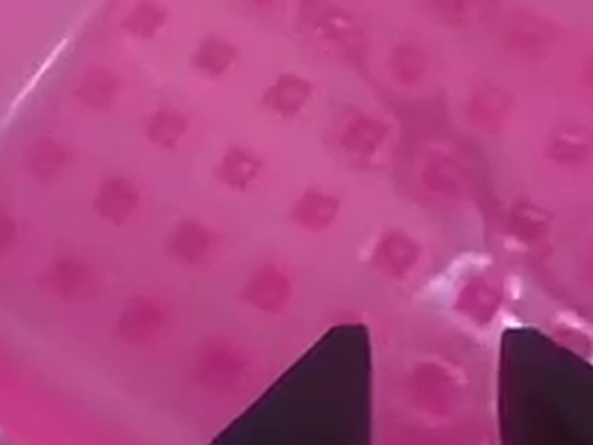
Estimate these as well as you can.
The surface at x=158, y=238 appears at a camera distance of seven inches.
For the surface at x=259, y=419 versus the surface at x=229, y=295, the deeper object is the surface at x=229, y=295.
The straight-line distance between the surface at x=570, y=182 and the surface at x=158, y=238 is three inches.
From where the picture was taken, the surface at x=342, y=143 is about seven inches away.
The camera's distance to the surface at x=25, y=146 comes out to seven inches.
